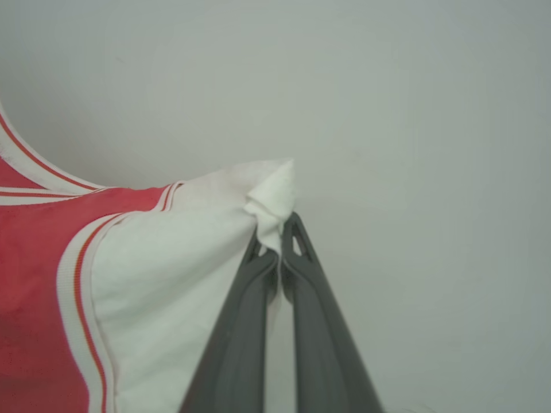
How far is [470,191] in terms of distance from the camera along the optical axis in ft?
0.944

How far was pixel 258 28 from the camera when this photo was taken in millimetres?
264

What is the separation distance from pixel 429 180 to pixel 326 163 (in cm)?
11.0

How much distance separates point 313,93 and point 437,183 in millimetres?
161

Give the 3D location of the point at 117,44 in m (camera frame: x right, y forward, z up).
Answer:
(-0.164, 0.284, 0.169)

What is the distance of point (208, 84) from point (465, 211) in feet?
0.999

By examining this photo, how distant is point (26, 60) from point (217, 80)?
21.7 centimetres

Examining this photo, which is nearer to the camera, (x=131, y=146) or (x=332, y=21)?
(x=332, y=21)

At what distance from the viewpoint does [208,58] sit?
0.280 meters

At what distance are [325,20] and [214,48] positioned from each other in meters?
0.110

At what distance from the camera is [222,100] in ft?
0.959

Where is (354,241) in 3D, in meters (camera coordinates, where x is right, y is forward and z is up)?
(0.092, 0.324, -0.041)

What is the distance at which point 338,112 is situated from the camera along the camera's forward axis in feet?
0.933

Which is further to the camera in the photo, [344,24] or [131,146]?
[131,146]

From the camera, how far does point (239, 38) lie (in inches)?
10.59

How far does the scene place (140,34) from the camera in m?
0.277

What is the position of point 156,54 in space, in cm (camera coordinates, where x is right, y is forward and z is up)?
(-12.2, 28.4, 15.7)

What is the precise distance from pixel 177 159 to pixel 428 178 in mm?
274

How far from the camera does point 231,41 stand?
0.271 m

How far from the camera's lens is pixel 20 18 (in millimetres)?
277
